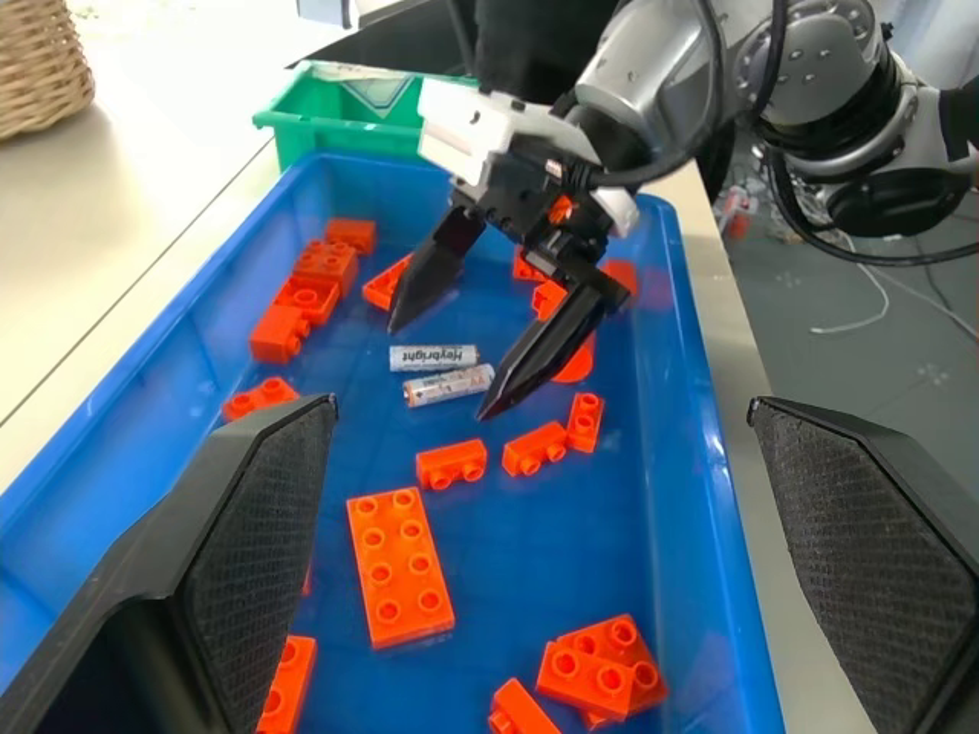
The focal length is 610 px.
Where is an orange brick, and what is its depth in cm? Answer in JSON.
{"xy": [403, 584], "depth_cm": 22.3}
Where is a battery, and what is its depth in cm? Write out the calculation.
Position in the image: (436, 358)
Edges: (390, 358), (478, 358)
Span in the image = 478 - 390 = 88 px
Physical span ≈ 4.5 cm
Depth = focal length * physical span / span in the image = 610 * 4.5 / 88 = 31.2 cm
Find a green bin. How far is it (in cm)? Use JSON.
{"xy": [338, 106], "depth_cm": 47.7}
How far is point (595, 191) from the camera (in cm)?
24.0
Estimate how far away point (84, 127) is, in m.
0.503
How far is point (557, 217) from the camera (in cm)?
25.6
